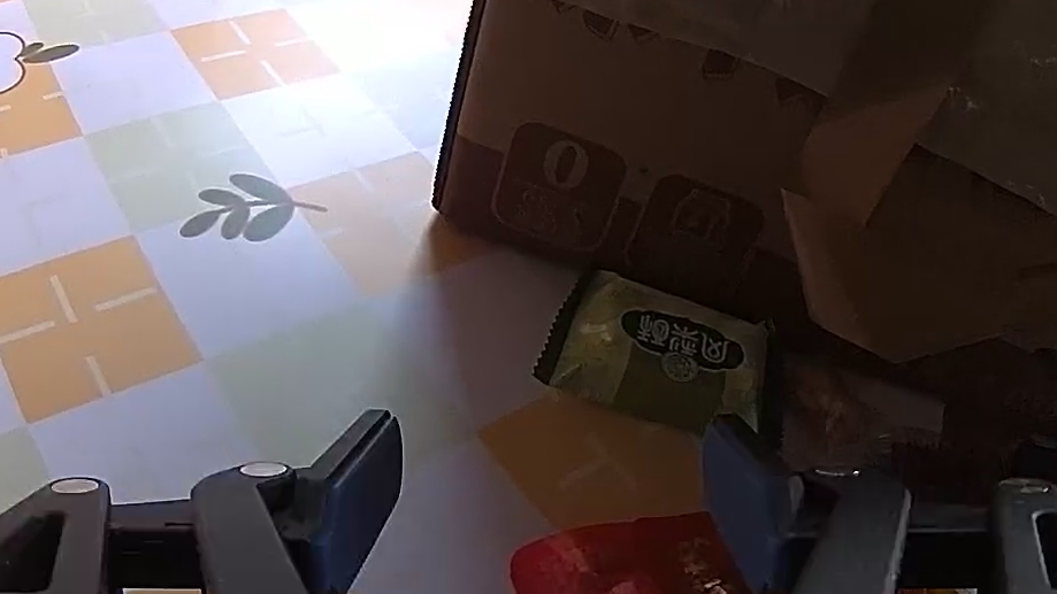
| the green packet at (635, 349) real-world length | 6.5 centimeters |
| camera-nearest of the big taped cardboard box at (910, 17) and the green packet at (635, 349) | the big taped cardboard box |
